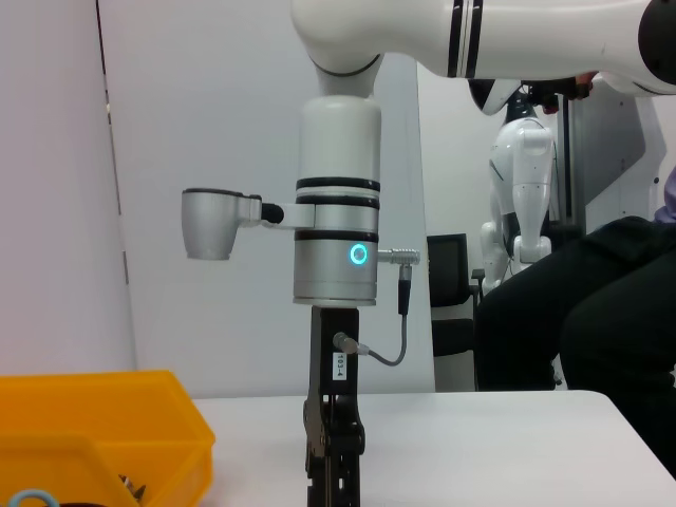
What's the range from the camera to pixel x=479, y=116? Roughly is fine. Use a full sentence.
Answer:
The depth of pixel x=479, y=116 is 252cm.
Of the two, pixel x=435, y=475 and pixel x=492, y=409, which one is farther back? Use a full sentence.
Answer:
In this photo, of pixel x=435, y=475 and pixel x=492, y=409, the more distant one is pixel x=492, y=409.
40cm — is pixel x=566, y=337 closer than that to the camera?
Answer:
No
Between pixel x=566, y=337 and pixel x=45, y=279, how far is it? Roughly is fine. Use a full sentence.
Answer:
Between pixel x=45, y=279 and pixel x=566, y=337, the distance is 79cm.
